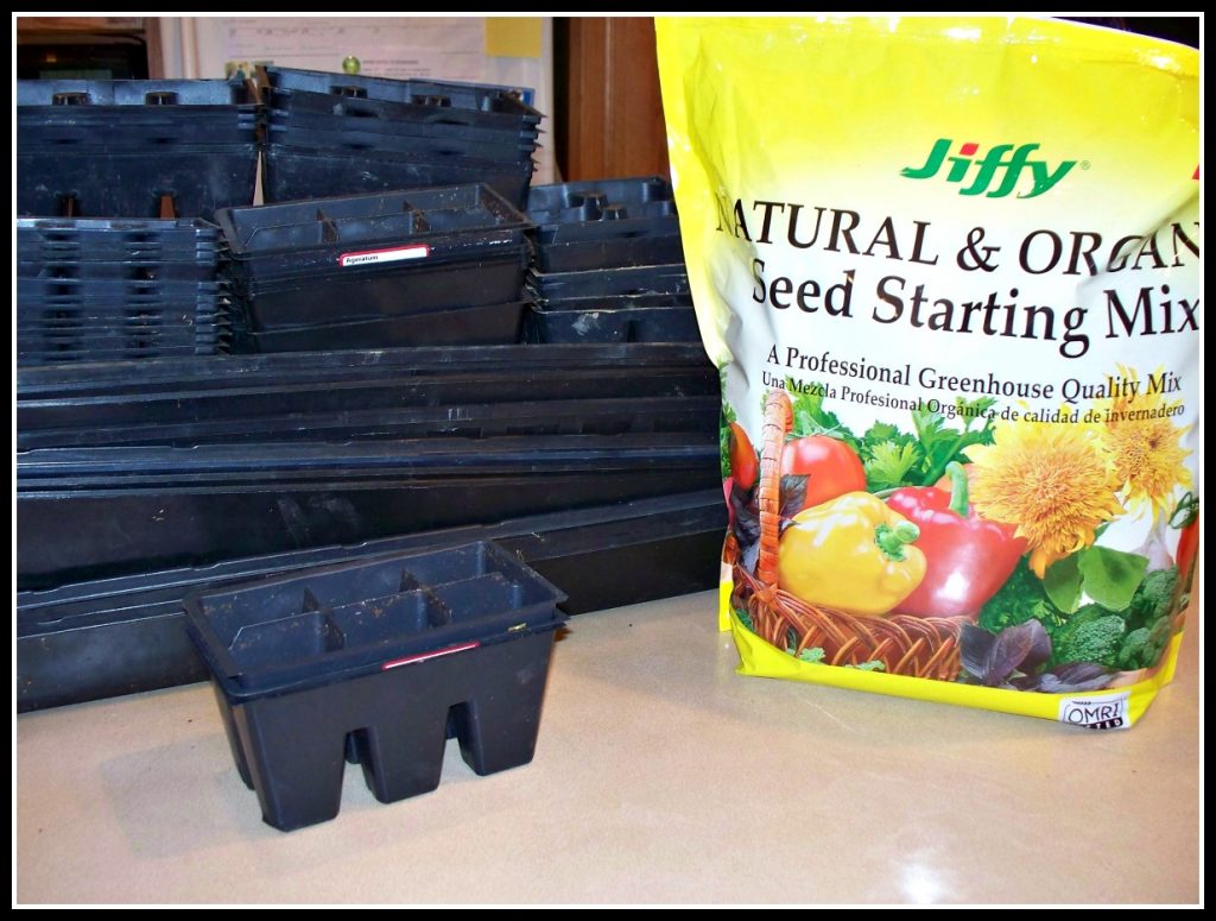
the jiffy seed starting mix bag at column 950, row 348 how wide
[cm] 23.7 centimetres
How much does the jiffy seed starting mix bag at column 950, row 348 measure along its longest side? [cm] 34.5 centimetres
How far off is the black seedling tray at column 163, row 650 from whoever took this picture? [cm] 92.3 centimetres
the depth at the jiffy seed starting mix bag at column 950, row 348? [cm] 87.3 centimetres
